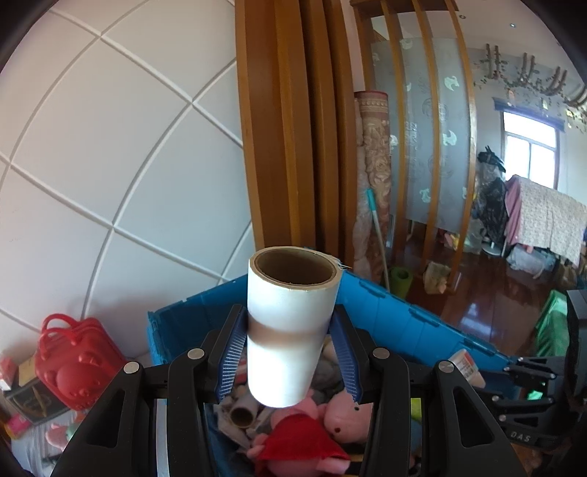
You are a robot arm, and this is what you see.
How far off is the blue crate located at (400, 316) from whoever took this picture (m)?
Roughly 0.365 metres.
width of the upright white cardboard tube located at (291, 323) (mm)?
Roughly 39 millimetres.
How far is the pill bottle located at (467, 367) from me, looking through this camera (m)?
Roughly 0.142 metres.
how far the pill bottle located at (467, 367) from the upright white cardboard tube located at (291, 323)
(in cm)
Roughly 19.1 centimetres.
